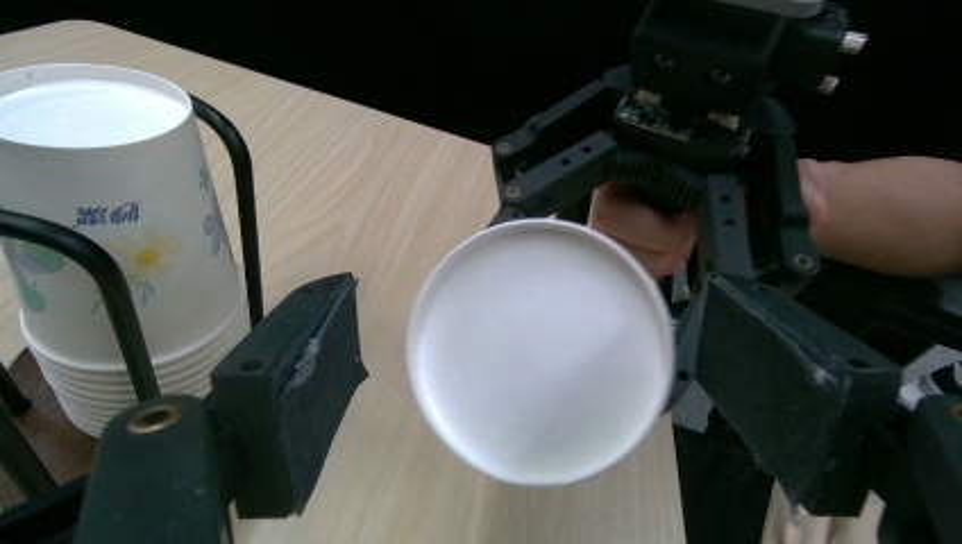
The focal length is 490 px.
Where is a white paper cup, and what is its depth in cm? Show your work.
Position in the image: (543, 345)
Edges: (409, 352), (672, 352)
Apparent size = 672 − 409 = 263 px
Real size ≈ 5.2 cm
Depth = focal length × real size / apparent size = 490 × 5.2 / 263 = 9.7 cm
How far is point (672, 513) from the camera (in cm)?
24.9
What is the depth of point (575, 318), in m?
0.098
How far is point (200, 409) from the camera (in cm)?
6.2
